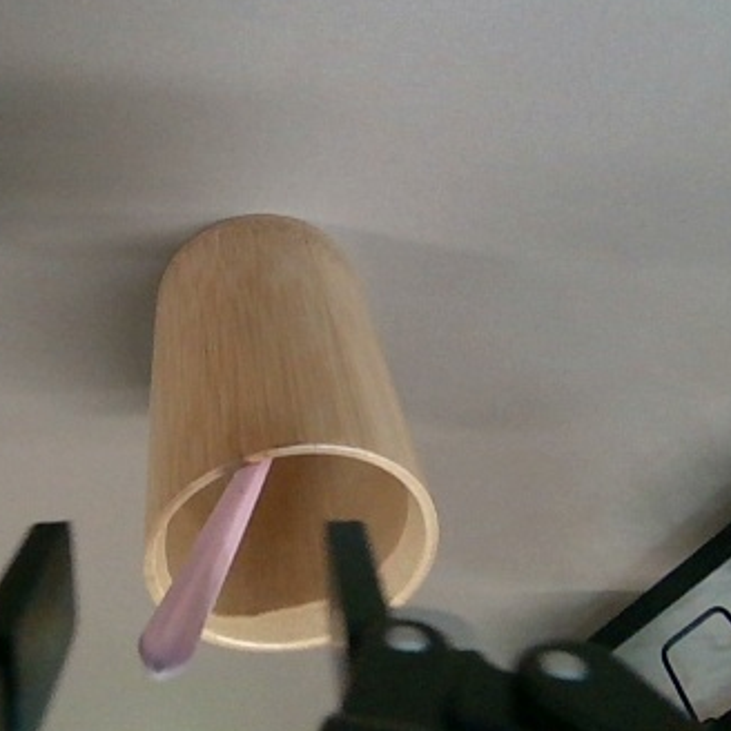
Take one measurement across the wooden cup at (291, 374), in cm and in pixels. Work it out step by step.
Physical size ≈ 14.4 cm
Endpoints: (291, 219), (291, 647)
Size in the image = 647 - 219 = 428 px
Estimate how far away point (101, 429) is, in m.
0.367
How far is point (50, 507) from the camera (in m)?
0.387
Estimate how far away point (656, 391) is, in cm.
37.9
